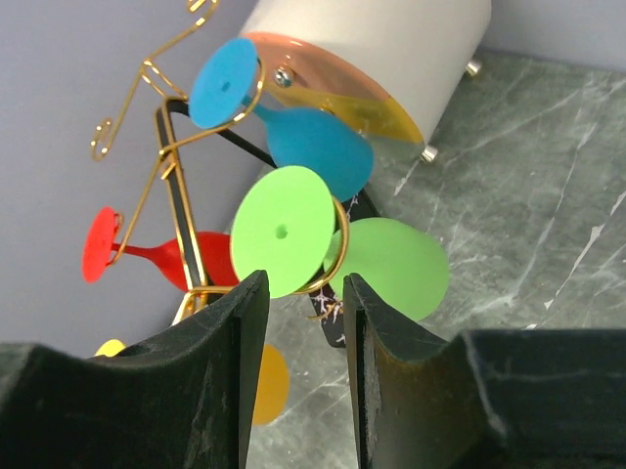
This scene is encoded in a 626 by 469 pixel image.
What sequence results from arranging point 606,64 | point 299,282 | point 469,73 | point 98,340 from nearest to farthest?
point 299,282, point 606,64, point 469,73, point 98,340

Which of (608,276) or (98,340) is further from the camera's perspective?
(98,340)

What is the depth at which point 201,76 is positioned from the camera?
1.031ft

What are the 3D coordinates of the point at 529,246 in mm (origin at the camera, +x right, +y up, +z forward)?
(221, -16, 404)

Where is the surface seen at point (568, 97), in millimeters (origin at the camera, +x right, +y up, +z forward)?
(277, 150, 424)

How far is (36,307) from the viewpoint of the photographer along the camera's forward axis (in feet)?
1.992

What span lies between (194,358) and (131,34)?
59.6 centimetres

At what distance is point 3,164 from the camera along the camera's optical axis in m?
0.499

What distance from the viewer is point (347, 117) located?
1.417 ft

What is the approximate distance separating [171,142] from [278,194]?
17.4cm

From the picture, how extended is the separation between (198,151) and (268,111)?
36.8 centimetres

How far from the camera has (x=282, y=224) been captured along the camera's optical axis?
218 mm

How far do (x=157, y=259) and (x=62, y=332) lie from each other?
39.7cm

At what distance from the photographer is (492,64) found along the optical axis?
491 millimetres

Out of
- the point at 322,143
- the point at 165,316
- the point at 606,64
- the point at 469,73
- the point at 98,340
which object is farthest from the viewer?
the point at 165,316

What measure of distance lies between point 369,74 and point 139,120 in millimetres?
402

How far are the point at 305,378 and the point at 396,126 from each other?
13.68 inches

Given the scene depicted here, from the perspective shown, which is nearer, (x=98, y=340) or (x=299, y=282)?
(x=299, y=282)

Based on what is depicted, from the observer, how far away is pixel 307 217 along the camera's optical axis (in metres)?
0.206

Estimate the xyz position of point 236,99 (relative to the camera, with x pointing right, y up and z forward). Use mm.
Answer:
(-61, 96, 279)

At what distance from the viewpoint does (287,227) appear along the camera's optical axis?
0.216m

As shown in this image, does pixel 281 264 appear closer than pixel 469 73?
Yes

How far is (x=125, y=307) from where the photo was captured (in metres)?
0.707
